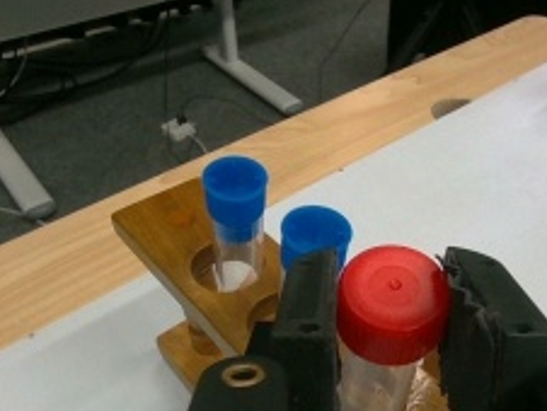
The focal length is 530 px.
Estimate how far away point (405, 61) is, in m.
1.466
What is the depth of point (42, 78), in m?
1.665
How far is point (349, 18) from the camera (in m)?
2.098
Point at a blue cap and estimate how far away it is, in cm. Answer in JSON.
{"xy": [313, 226], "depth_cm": 10.8}
